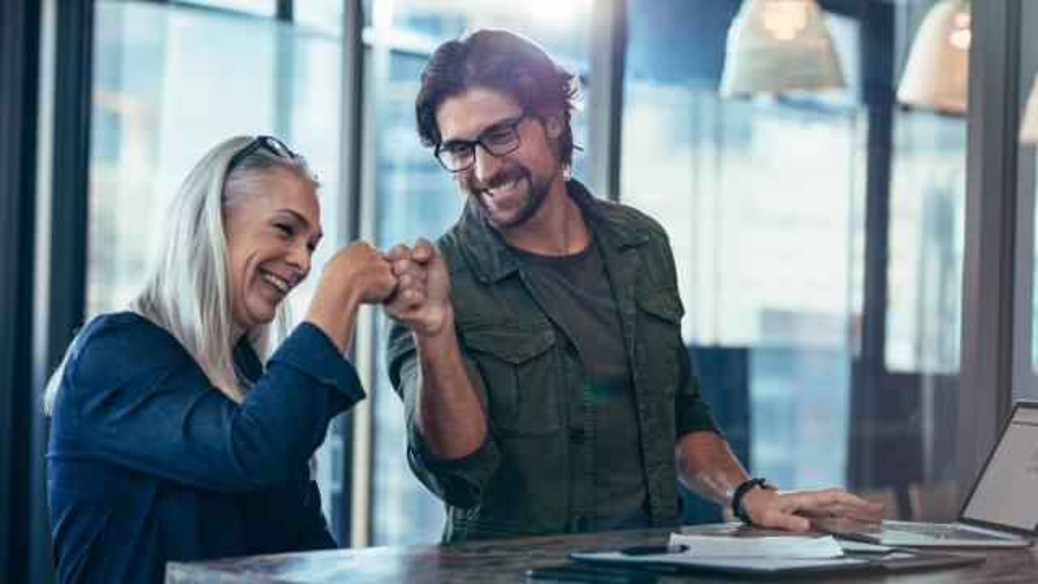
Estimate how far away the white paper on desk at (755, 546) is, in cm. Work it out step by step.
Opposite edges: (668, 544), (842, 548)
True span ≈ 21.1 cm
Span in pixels = √((842 − 668)² + (548 − 544)²) = 174 px
Focal length ≈ 1630 px
Depth = focal length × true span ÷ span in pixels = 1630 × 21.1 ÷ 174 = 197.7 cm
